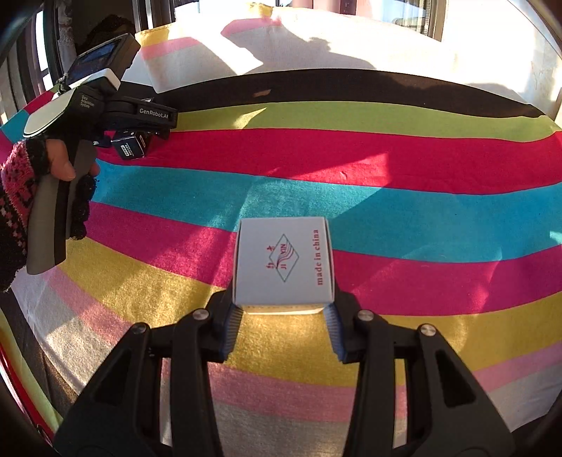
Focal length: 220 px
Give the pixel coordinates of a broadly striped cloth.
(421,158)
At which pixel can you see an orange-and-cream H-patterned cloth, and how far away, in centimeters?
Not in the image.
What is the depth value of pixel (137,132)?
18.0 centimeters.
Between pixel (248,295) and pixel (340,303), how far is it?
4.0 centimeters.
